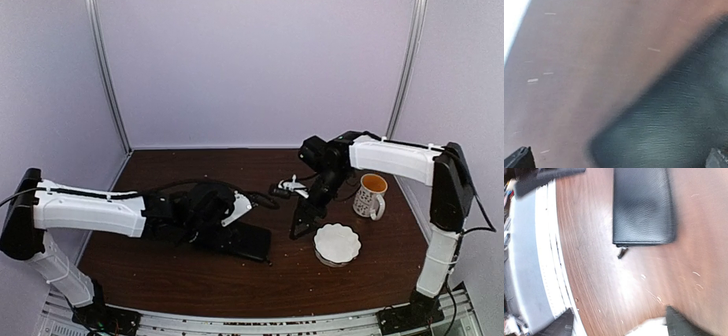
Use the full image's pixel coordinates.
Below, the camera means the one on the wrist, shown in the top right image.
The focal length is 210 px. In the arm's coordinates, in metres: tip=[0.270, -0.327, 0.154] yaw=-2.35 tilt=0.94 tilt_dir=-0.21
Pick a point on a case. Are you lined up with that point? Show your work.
Case: pixel (698, 107)
Going straight down, the gripper lands at: (692, 140)
Gap right in the picture ≈ 0.007 m
Gap up in the picture ≈ 0.031 m
Picture right, in the arm's axes = (cos(yaw), sin(yaw)) = (cos(-2.35), sin(-2.35)) = (-0.703, -0.711)
Picture up, in the arm's axes = (-sin(yaw), cos(yaw)) = (0.711, -0.703)
Move = gap right × picture right + gap up × picture up = 0.007 × (-0.703, -0.711) + 0.031 × (0.711, -0.703) = (0.017, -0.027) m
Target = tip + move = (0.270, -0.327) + (0.017, -0.027) = (0.287, -0.354) m
Length of the move = √(0.017² + (-0.027)²) = 0.032 m
Lined up (within 0.02 m)? 0.032 ≥ 0.02, so no
